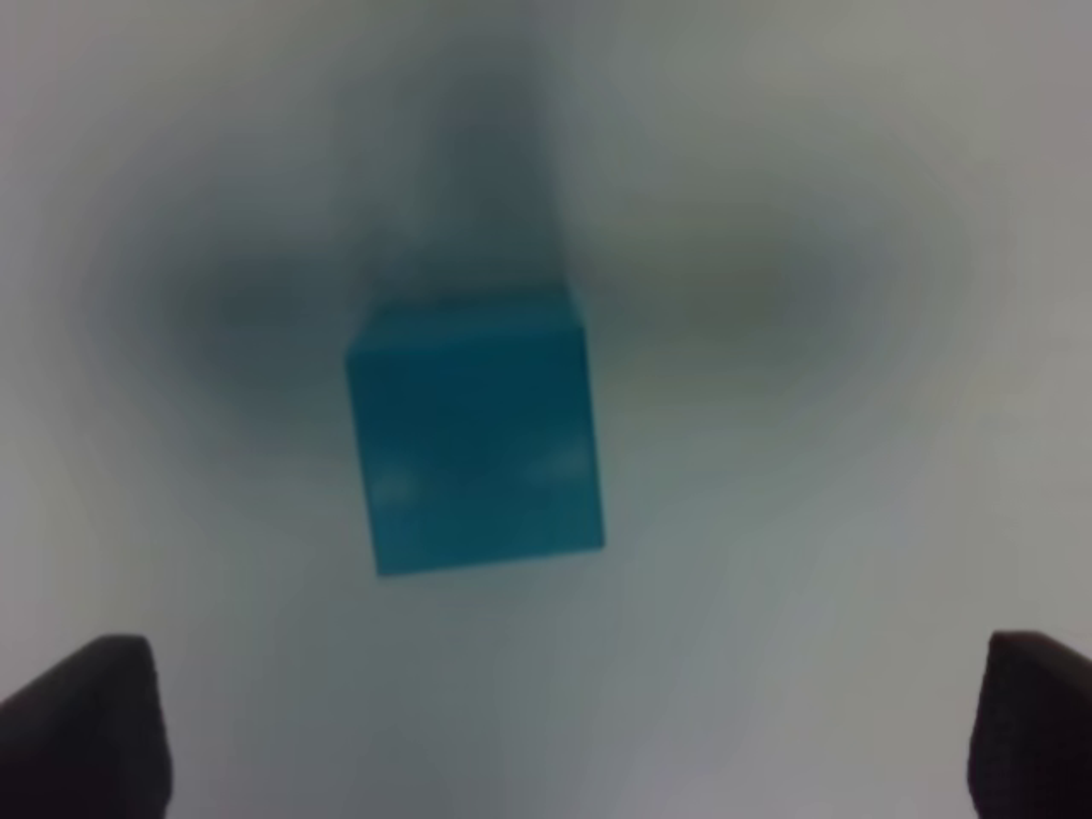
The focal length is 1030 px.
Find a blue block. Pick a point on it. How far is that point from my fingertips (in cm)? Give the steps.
Where the fingertips would meet: pixel (583, 668), depth ≈ 12.4 cm
Blue block: pixel (471, 396), depth ≈ 17.2 cm
Ahead = object depth - fingertip depth = 17.2 - 12.4 = 4.8 cm
Right of the fingertips ≈ -1.7 cm
Down from the fingertips ≈ -3.3 cm
Total distance = √(ahead² + right² + down²) = √(4.8² + (-1.7)² + (-3.3)²) = 6.1 cm
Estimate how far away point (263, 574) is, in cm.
22.2
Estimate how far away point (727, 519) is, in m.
0.22
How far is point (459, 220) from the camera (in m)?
0.20
